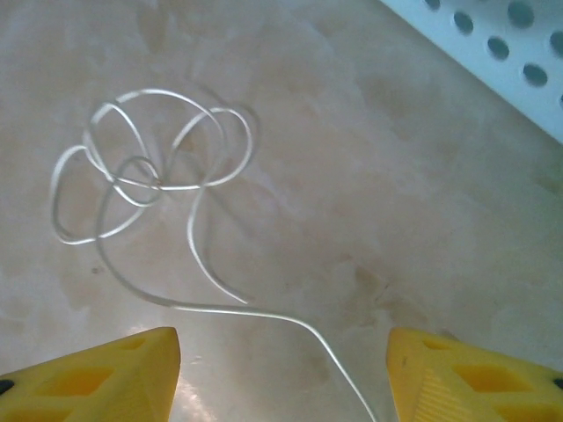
[request] Depth difference? pixel 135,174 vs. pixel 274,392.
[reply] Roughly 2.6 centimetres.
[request] camera to pixel 435,310 distance pls
[reply] Roughly 12.4 centimetres.
[request] Give me the range from the camera to pixel 112,216.
[reply] Roughly 15.2 centimetres.
[request] What's the camera depth reading for pixel 224,295?
[reply] Roughly 13.7 centimetres.
[request] Need depth of pixel 472,105 from the camera.
[reply] Roughly 13.6 centimetres.
[request] If you measured straight from pixel 435,310 to pixel 274,392 with a ruler, what would you get?
[reply] Roughly 6.6 centimetres.
